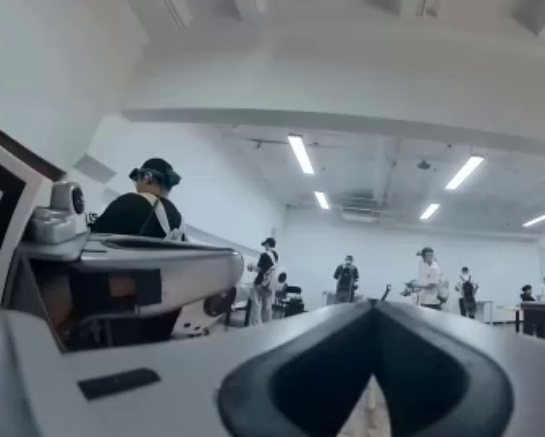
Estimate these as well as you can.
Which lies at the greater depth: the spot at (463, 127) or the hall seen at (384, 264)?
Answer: the hall seen at (384, 264)
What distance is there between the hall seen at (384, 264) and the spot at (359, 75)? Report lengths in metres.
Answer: 5.24 m
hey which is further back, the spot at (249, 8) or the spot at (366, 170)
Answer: the spot at (366, 170)
